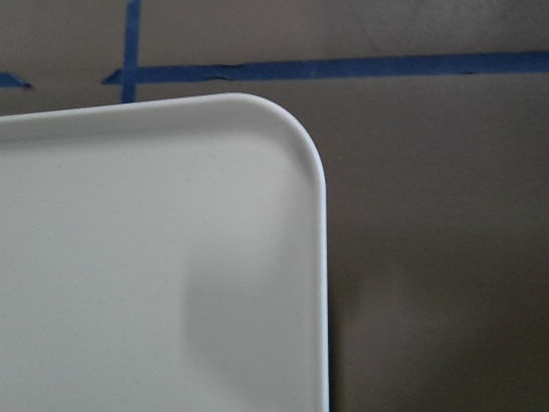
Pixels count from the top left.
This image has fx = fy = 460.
estimated depth of the surface at <303, 107>: 25 centimeters
Euclidean distance the surface at <147, 240> to the surface at <259, 247>: 5 centimeters
the surface at <147, 240> camera depth: 20 centimeters
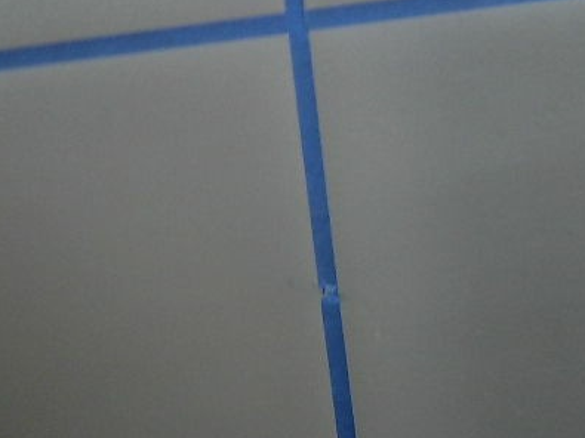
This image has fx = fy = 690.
estimated depth of the surface at <274, 375>: 37 centimeters
Euclidean distance the surface at <584, 99> to the surface at <82, 323>: 28 centimeters
the surface at <550, 144> camera depth: 35 centimeters
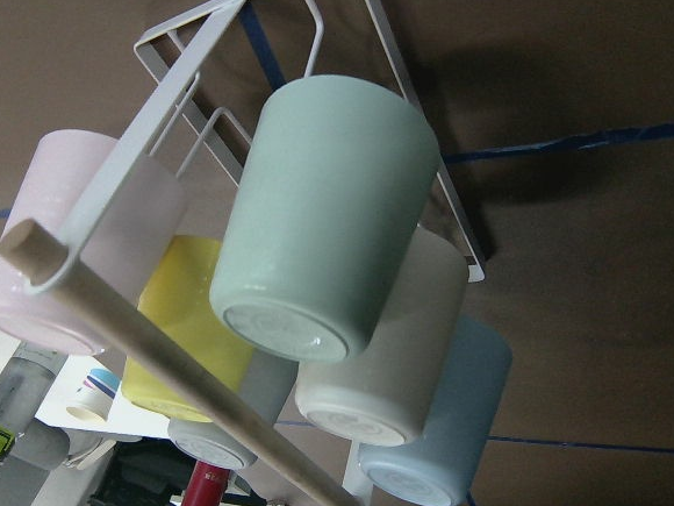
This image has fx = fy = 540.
estimated depth of the surface at <54, 176>: 23 centimeters
Euclidean distance the surface at <407, 199> to the surface at <452, 130>: 13 centimeters
the surface at <210, 389> camera depth: 21 centimeters
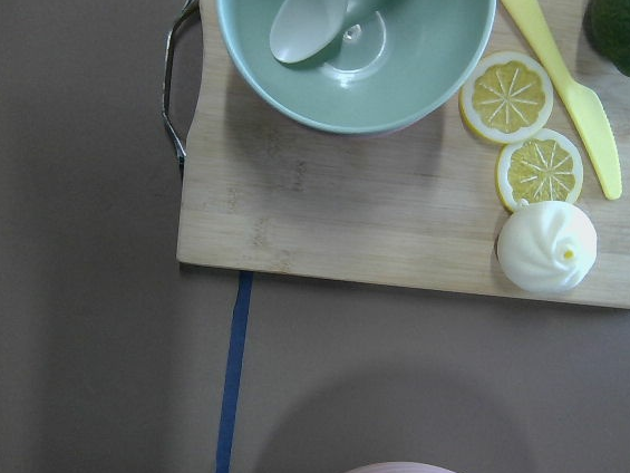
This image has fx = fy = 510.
estimated depth of the surface at <628, 209>: 34 centimeters
Euclidean distance the surface at <221, 195> to the surface at <19, 260>: 14 centimeters
the surface at <263, 356> camera depth: 34 centimeters
